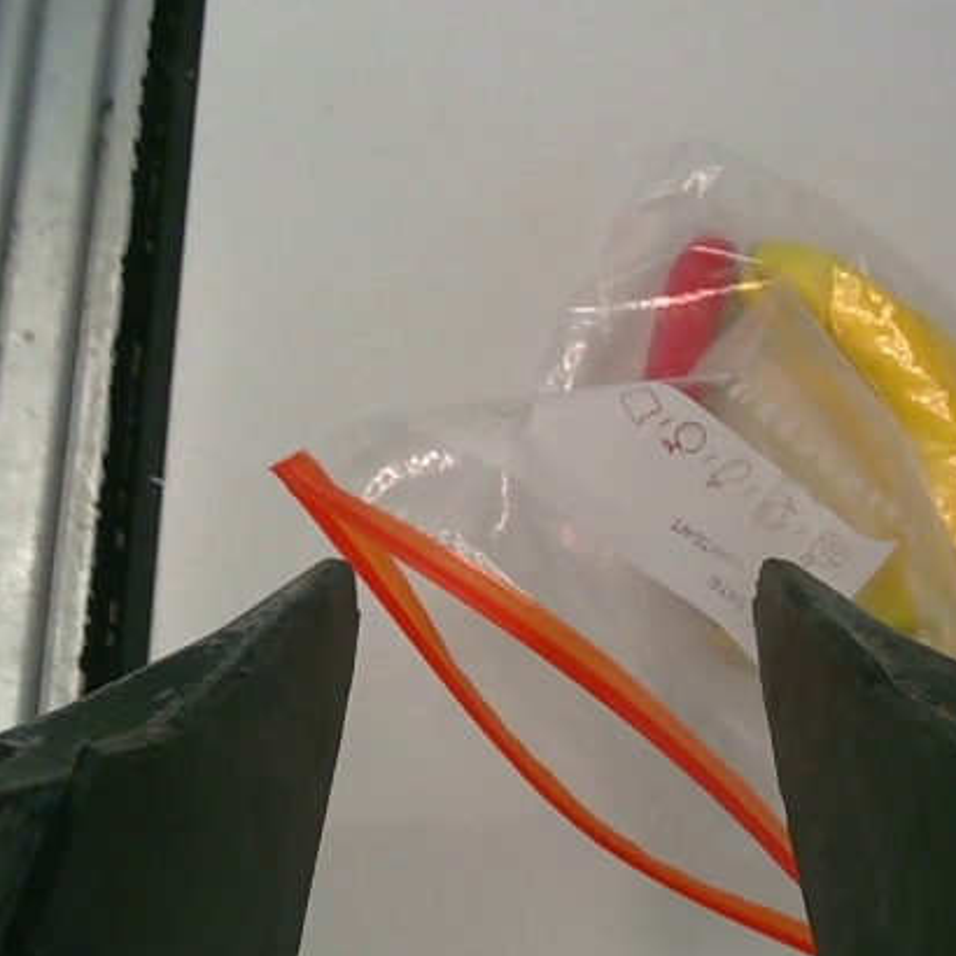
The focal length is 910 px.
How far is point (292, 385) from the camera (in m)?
0.355
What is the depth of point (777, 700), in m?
0.134
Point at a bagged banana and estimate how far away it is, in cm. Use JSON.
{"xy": [761, 390], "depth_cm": 28.7}
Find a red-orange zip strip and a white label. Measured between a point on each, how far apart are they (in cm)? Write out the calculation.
Red-orange zip strip: at (378, 542), depth ≈ 24.6 cm
White label: at (633, 460), depth ≈ 26.7 cm
Gap across the image ≈ 7.4 cm
Depth gap = 26.7 - 24.6 = 2.1 cm
Straight-line distance = √(gap across the image² + depth gap²) = √(7.4² + 2.1²) = 7.7 cm
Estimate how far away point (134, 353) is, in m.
0.349
